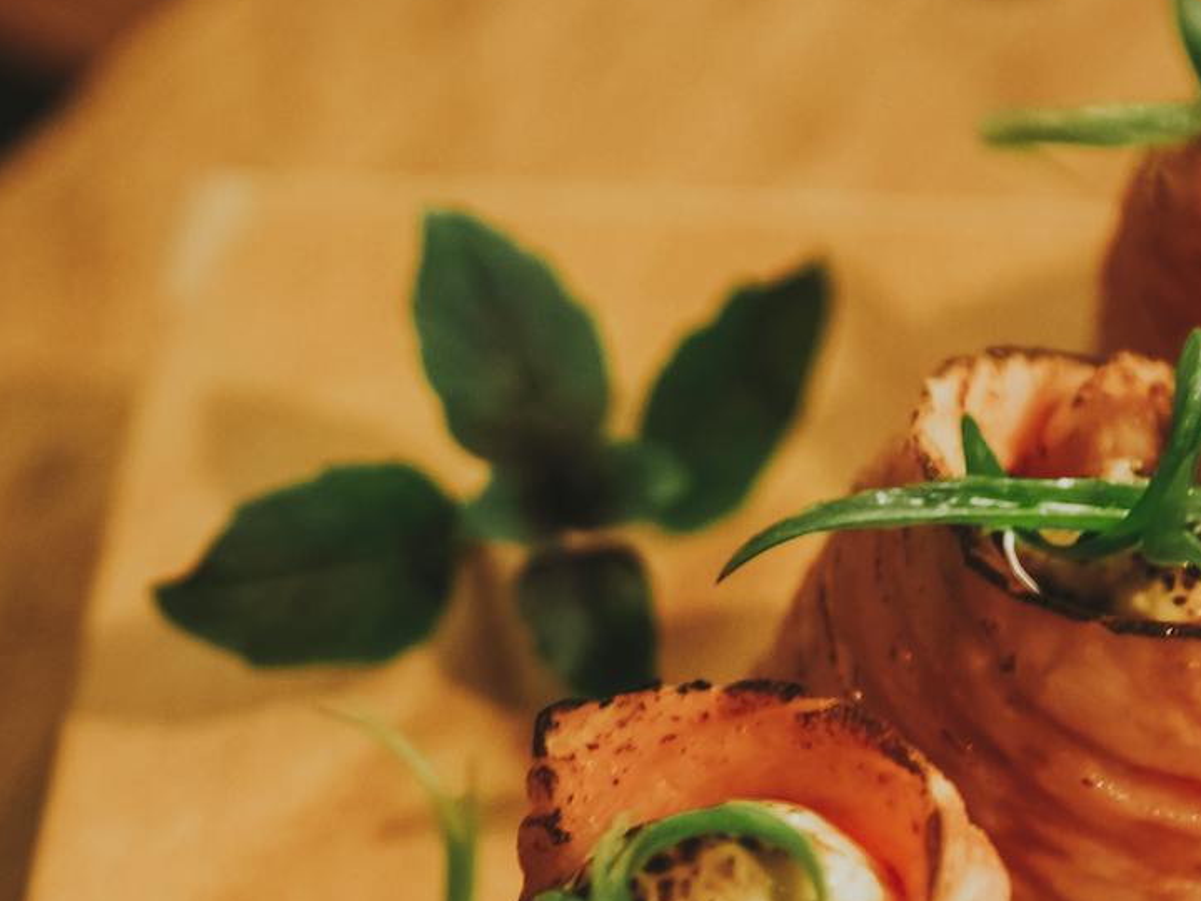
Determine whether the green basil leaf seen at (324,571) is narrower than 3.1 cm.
yes
